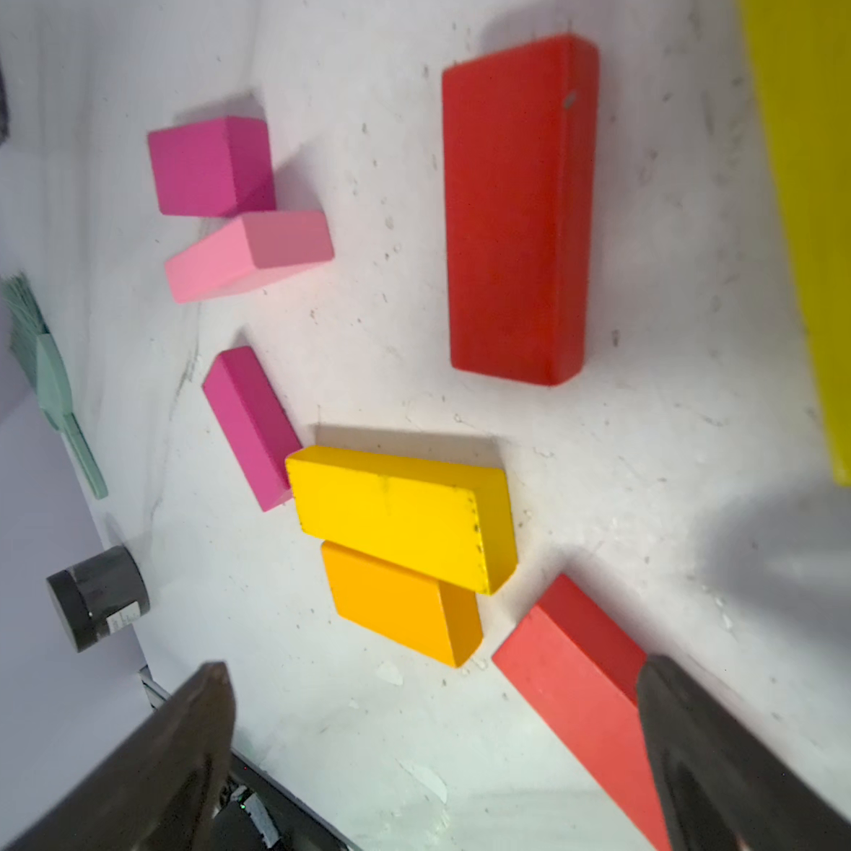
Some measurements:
**Question:** Is the red block at (520, 97)'s width bigger than 6.9 cm?
1) No
2) Yes
**Answer:** 1

**Question:** how far is it the light pink block at (264, 247) to the long yellow block at (419, 512)
1) 8.4 cm
2) 2.1 cm
3) 4.2 cm
4) 16.7 cm
**Answer:** 1

